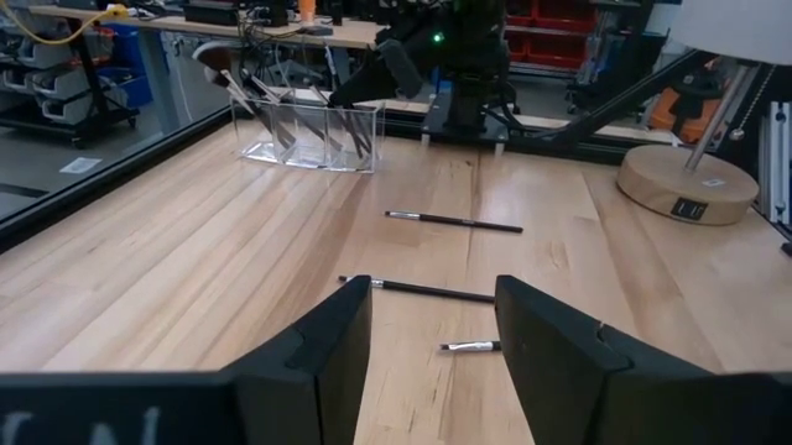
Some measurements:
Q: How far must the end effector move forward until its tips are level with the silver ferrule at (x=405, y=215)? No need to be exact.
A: Approximately 30cm
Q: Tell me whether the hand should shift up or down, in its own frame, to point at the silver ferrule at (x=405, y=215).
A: Down
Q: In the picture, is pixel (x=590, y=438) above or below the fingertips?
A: Below
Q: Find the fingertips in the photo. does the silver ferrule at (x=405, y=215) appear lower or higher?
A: Higher
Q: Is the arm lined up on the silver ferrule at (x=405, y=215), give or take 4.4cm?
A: No
